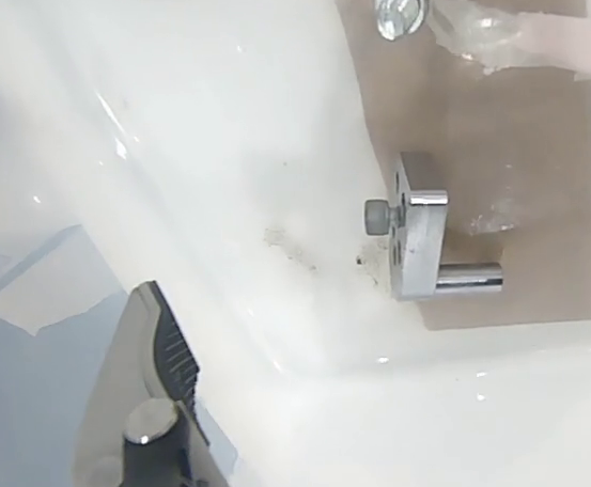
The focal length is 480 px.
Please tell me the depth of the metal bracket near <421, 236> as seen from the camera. About 133 mm.
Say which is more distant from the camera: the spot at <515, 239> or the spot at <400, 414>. The spot at <400, 414>.
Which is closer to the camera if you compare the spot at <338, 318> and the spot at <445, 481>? The spot at <338, 318>.
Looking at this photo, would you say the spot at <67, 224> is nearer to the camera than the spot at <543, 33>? No.
